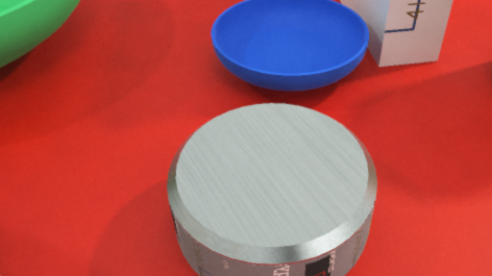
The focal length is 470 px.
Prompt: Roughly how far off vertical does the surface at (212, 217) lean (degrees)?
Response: ~90°

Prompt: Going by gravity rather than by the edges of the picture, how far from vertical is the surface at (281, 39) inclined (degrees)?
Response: ~90°

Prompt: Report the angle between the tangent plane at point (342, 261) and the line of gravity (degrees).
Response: ~0°

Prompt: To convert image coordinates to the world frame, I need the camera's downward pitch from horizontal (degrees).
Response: ~44°

